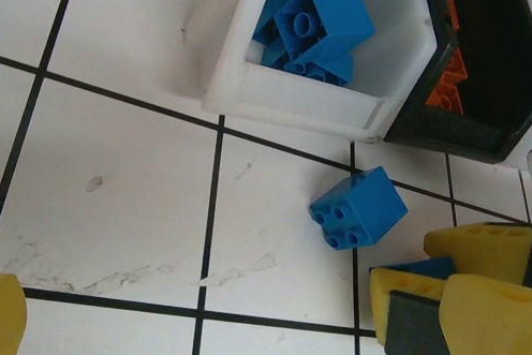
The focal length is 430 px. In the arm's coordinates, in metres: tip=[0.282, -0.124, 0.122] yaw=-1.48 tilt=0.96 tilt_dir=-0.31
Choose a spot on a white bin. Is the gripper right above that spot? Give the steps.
White bin: pixel (292, 101)
Going straight down, the gripper lands at: (103, 306)
Error right in the image ≈ 0.079 m
Error up in the image ≈ 0.103 m
Image right, in the arm's axes = (cos(yaw), sin(yaw)) = (cos(-1.48), sin(-1.48)) = (0.091, -0.996)
Image up, in the arm's axes = (-sin(yaw), cos(yaw)) = (0.996, 0.091)
Move = error right * image right + error up * image up = 0.079 * (0.091, -0.996) + 0.103 * (0.996, 0.091) = (0.110, -0.069) m
Target = tip + move = (0.282, -0.124) + (0.110, -0.069) = (0.392, -0.193) m
Distance to move = sqrt(0.110^2 + (-0.069)^2) = 0.130 m
Lined up (within 0.02 m)? 0.130 >= 0.02, so no
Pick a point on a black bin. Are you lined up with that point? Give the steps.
Black bin: pixel (490, 10)
Going straight down, the gripper lands at: (103, 306)
Error right in the image ≈ 0.257 m
Error up in the image ≈ 0.216 m
Image right, in the arm's axes = (cos(yaw), sin(yaw)) = (cos(-1.48), sin(-1.48)) = (0.091, -0.996)
Image up, in the arm's axes = (-sin(yaw), cos(yaw)) = (0.996, 0.091)
Move = error right * image right + error up * image up = 0.257 * (0.091, -0.996) + 0.216 * (0.996, 0.091) = (0.239, -0.236) m
Target = tip + move = (0.282, -0.124) + (0.239, -0.236) = (0.521, -0.360) m
Distance to move = sqrt(0.239^2 + (-0.236)^2) = 0.336 m
Lined up (within 0.02 m)? 0.336 >= 0.02, so no
